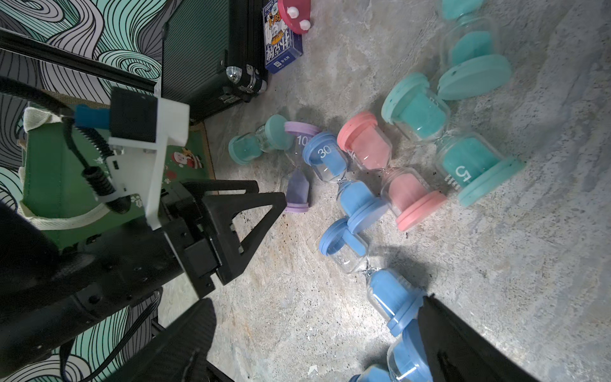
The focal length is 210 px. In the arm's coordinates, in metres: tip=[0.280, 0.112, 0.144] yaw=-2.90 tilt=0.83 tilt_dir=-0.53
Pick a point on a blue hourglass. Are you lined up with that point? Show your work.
Blue hourglass: at (393, 298)
Where the gripper would land if lowered vertically: (404, 254)
Offset right in the image ~ -0.001 m
Offset up in the image ~ -0.029 m
Image right, in the arm's axes = (cos(yaw), sin(yaw)) = (cos(-2.90), sin(-2.90)) = (-0.971, -0.239)
Image up, in the arm's axes = (-sin(yaw), cos(yaw)) = (0.239, -0.971)
Move = offset right * image right + offset up * image up = -0.001 * (-0.971, -0.239) + (-0.029) * (0.239, -0.971) = (-0.006, 0.028) m
New position = tip + move = (0.280, 0.112) + (-0.006, 0.028) = (0.274, 0.140) m
Length of the move = sqrt((-0.006)**2 + 0.028**2) = 0.029 m
Lined up (within 0.02 m)? 0.029 >= 0.02, so no
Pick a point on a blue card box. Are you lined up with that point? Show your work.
Blue card box: at (281, 43)
Where the gripper would land if lowered vertically: (404, 254)
Offset right in the image ~ -0.149 m
Offset up in the image ~ 0.255 m
Image right, in the arm's axes = (cos(yaw), sin(yaw)) = (cos(-2.90), sin(-2.90)) = (-0.971, -0.239)
Image up, in the arm's axes = (-sin(yaw), cos(yaw)) = (0.239, -0.971)
Move = offset right * image right + offset up * image up = -0.149 * (-0.971, -0.239) + 0.255 * (0.239, -0.971) = (0.206, -0.212) m
New position = tip + move = (0.280, 0.112) + (0.206, -0.212) = (0.486, -0.100) m
Length of the move = sqrt(0.206**2 + (-0.212)**2) = 0.296 m
Lined up (within 0.02 m)? 0.296 >= 0.02, so no
